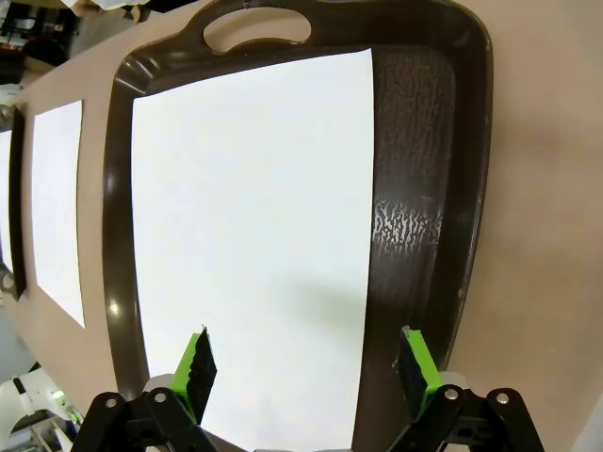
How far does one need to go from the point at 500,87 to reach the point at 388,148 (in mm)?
70

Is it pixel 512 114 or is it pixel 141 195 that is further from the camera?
pixel 141 195

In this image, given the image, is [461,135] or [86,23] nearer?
[461,135]

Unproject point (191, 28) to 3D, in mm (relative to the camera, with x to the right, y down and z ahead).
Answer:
(-76, -141, 194)

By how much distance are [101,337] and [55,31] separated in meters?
2.869

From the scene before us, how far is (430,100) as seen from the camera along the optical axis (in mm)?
157

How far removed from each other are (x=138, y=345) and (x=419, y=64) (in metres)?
0.333

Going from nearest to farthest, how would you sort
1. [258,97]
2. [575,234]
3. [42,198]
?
[575,234]
[258,97]
[42,198]

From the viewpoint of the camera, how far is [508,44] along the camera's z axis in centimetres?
13.5

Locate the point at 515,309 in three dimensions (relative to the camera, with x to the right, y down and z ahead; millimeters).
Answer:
(111, 39, 151)

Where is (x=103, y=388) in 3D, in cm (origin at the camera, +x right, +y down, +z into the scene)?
(-28.1, 21.6, 38.7)

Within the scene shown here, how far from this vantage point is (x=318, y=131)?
186mm

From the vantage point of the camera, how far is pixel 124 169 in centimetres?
26.5

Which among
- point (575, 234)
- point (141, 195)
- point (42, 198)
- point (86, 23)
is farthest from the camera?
point (86, 23)

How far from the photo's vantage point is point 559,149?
13.4 cm

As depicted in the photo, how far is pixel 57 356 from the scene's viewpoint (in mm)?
474

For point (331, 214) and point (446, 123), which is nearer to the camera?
point (446, 123)

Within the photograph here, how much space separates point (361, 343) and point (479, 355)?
0.069 meters

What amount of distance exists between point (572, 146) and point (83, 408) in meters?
0.711

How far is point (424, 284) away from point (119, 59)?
0.347 m

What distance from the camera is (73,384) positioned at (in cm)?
45.9

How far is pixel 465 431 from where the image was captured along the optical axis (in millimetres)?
87

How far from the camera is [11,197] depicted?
460 millimetres
